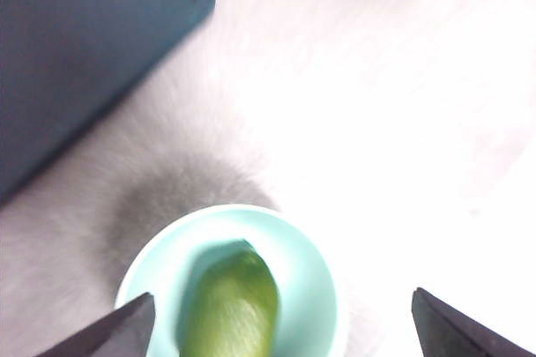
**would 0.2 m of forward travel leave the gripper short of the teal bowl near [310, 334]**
No.

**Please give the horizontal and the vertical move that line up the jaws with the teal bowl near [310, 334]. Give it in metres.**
0.01 right / 0.08 down

